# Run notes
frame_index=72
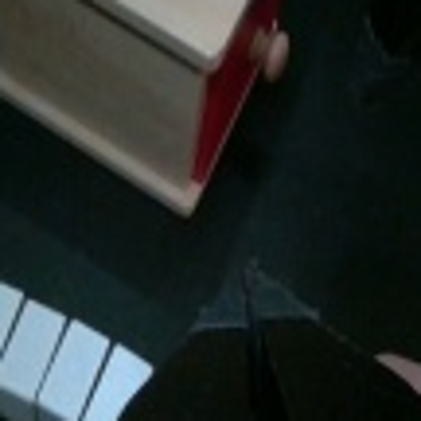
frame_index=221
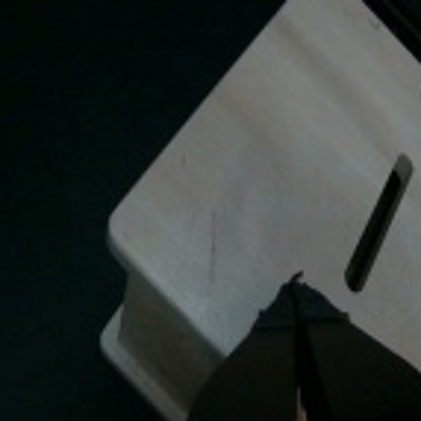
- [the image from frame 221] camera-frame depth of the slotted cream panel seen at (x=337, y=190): 16.8 cm
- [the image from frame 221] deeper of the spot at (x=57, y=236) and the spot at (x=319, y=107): the spot at (x=57, y=236)
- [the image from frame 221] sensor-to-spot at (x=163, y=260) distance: 14.4 cm
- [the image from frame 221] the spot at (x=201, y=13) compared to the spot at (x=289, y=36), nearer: the spot at (x=289, y=36)
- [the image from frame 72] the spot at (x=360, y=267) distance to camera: 39.1 cm
